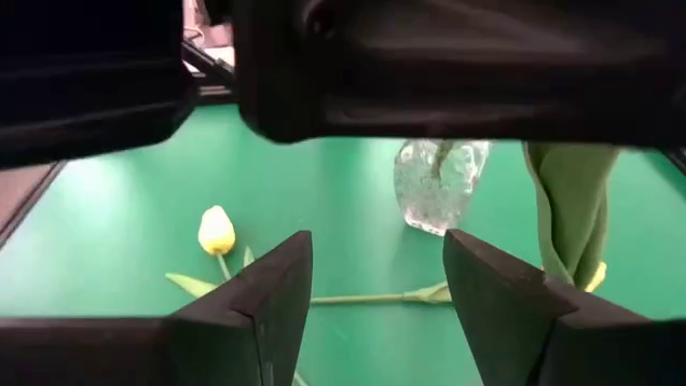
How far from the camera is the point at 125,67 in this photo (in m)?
0.048

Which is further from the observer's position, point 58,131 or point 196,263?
point 196,263

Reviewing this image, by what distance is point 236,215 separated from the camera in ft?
1.212

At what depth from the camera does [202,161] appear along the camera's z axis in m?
0.432

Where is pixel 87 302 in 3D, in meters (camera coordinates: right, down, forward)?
(-0.229, 0.098, 0.311)

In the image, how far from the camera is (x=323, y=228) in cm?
34.9

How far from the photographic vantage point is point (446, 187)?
282mm

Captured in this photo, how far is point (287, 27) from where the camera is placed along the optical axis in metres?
0.040

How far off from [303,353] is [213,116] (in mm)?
361

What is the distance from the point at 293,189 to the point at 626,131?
36.1 centimetres

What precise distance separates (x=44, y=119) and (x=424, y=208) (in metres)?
0.291

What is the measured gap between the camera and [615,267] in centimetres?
30.7

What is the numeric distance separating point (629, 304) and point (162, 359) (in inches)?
14.22

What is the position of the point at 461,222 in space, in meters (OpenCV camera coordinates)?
(0.118, 0.030, 0.351)

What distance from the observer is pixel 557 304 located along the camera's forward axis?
2.47 inches

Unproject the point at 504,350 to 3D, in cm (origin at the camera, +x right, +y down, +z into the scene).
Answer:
(3.4, 3.4, 7.4)

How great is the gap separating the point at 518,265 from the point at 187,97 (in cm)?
7.6

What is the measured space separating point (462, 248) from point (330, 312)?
0.219 m

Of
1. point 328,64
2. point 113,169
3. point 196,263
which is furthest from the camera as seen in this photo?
point 113,169

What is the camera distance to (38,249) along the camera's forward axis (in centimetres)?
35.4

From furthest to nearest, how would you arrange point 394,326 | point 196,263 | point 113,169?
point 113,169
point 196,263
point 394,326

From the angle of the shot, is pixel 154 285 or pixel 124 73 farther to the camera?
pixel 154 285

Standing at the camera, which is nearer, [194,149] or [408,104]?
[408,104]
